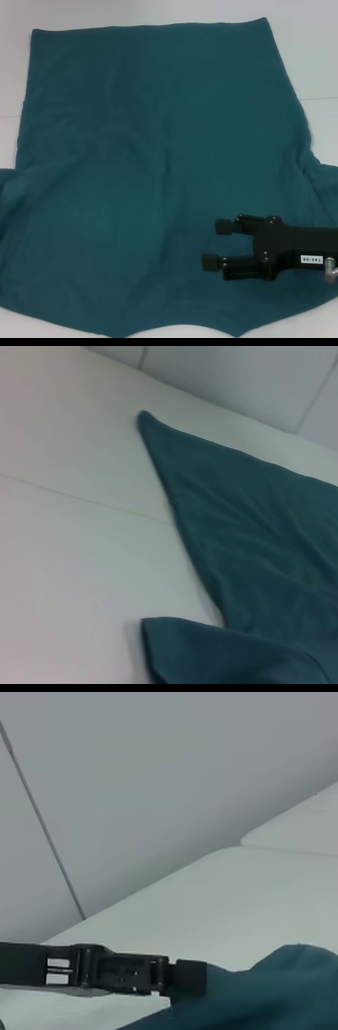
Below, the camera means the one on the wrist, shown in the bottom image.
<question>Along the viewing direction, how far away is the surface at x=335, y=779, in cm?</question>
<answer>About 101cm</answer>
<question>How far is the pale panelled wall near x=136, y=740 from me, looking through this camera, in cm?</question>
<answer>About 90cm</answer>
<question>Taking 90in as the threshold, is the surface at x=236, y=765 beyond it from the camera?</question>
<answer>No</answer>
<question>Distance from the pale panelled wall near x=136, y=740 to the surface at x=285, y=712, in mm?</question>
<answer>About 181mm</answer>
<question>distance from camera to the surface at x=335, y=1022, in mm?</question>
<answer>About 469mm</answer>
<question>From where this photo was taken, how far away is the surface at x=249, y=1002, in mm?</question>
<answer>About 494mm</answer>
